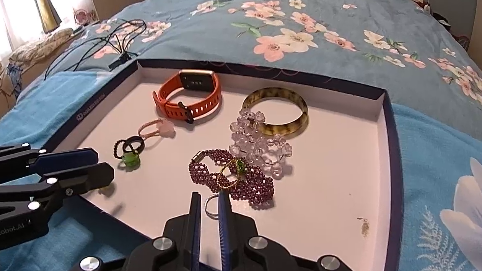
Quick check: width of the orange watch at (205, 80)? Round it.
Around 7 cm.
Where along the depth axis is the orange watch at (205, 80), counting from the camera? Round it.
Around 24 cm.
